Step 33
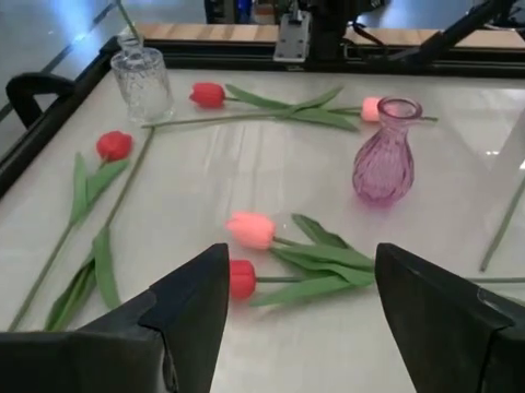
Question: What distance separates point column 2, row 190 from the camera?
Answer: 40.2 cm

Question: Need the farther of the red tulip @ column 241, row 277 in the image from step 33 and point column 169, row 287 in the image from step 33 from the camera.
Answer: the red tulip @ column 241, row 277 in the image from step 33

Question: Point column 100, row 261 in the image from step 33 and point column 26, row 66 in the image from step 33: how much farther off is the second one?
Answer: 212.3 cm

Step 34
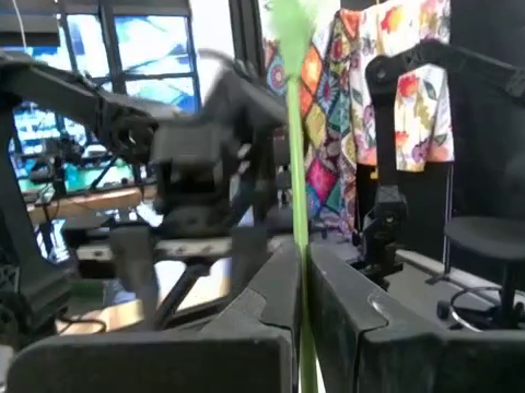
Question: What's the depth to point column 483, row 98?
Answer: 174.5 cm

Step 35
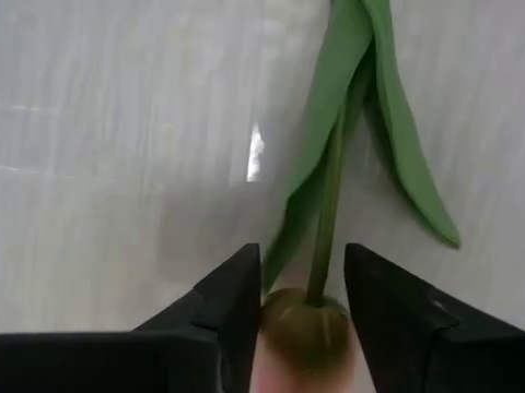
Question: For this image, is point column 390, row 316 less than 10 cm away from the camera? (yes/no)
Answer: yes

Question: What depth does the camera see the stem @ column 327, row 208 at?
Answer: 10.2 cm

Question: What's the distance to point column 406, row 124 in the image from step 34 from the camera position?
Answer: 217.6 cm

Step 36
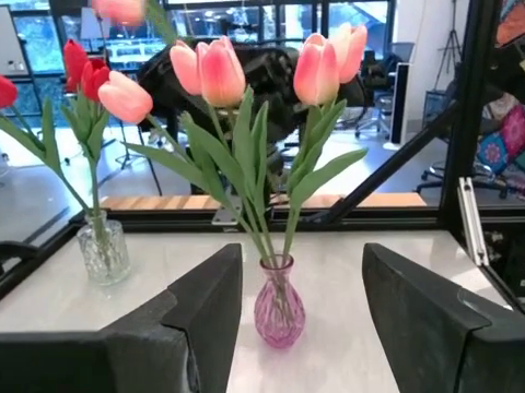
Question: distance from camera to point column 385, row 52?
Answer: 413.3 cm

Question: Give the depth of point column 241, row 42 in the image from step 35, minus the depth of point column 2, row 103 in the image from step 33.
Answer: -202.6 cm

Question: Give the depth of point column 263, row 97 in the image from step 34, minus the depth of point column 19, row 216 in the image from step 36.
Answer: -245.5 cm

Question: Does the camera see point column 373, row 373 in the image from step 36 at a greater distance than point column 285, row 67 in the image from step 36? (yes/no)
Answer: no

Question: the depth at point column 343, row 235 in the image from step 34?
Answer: 290.0 cm

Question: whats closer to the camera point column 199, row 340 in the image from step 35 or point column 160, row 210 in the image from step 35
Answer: point column 199, row 340 in the image from step 35

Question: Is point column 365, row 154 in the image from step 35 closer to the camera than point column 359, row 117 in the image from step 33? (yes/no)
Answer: yes

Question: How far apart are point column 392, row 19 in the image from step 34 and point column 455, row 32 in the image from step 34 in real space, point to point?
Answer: 40.3 cm

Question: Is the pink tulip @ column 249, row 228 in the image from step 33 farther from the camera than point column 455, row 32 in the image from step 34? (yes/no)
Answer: no

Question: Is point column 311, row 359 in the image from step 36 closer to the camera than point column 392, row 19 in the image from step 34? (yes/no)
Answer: yes

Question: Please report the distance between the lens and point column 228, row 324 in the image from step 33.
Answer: 28.9 cm

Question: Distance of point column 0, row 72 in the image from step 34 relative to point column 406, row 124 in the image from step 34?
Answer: 217.0 cm

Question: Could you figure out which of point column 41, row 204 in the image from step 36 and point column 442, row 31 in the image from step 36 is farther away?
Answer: point column 442, row 31 in the image from step 36

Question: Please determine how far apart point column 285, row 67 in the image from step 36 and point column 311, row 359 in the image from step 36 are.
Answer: 37.9 cm

